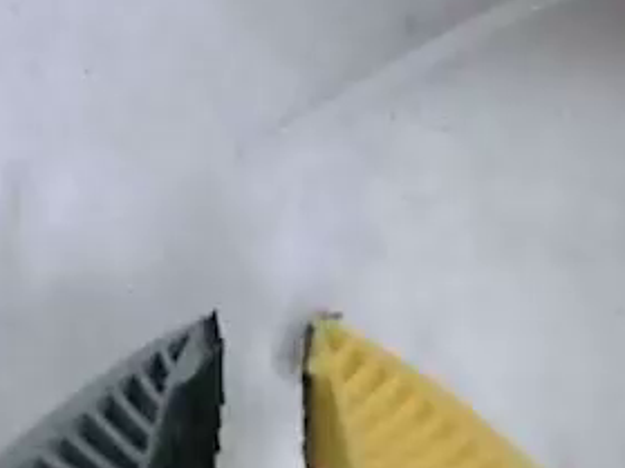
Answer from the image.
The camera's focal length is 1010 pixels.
Prompt: Estimate the distance that separates the surface at 464,19 and the surface at 399,184.
A) 43 millimeters
B) 29 millimeters
Response: B

Prompt: Tell me whether the surface at 162,377 is closer to the camera than the surface at 464,19.
A) No
B) Yes
Response: B

Prompt: How far does the camera sit from the surface at 516,3?
A) 161 millimeters
B) 238 millimeters
Response: A

Prompt: Please compute the straight-line distance between the surface at 516,3 and the surface at 90,48.
A) 39 millimeters
B) 69 millimeters
C) 22 millimeters
D) 13 millimeters
Response: B

Prompt: How far does the surface at 90,48 lie from the point of view of this shot?
A) 89 millimeters
B) 160 millimeters
Response: B

